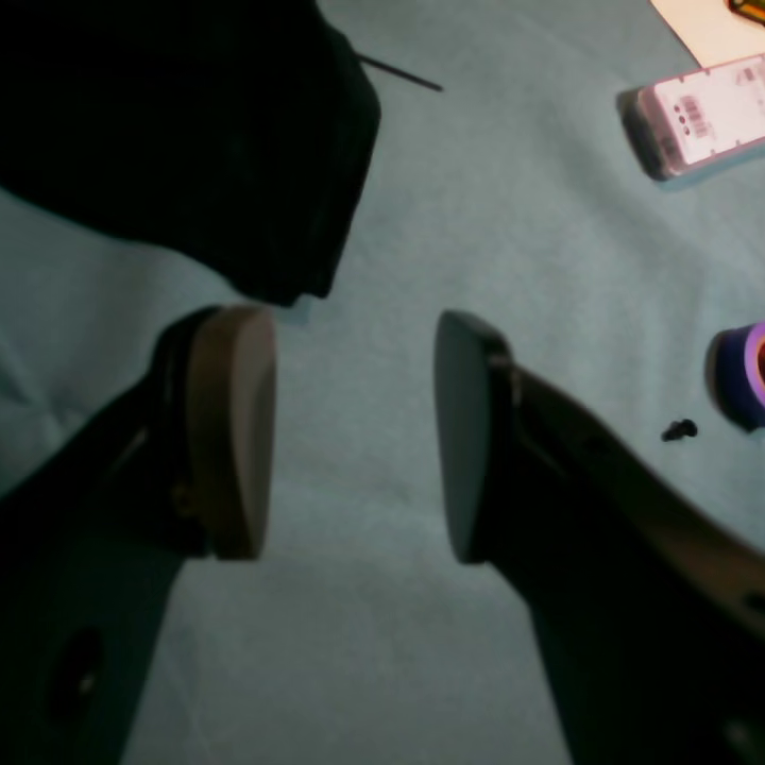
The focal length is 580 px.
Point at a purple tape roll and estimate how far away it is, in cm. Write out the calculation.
Location: (761, 354)
Endpoints: (763, 322), (763, 426)
Apparent size = 426 − 322 = 104 px
Actual size ≈ 5.4 cm
Distance = focal length × actual size ÷ apparent size = 580 × 5.4 ÷ 104 = 30.1 cm
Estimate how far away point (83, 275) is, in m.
0.195
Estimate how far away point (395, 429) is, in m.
0.231
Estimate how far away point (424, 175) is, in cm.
25.4
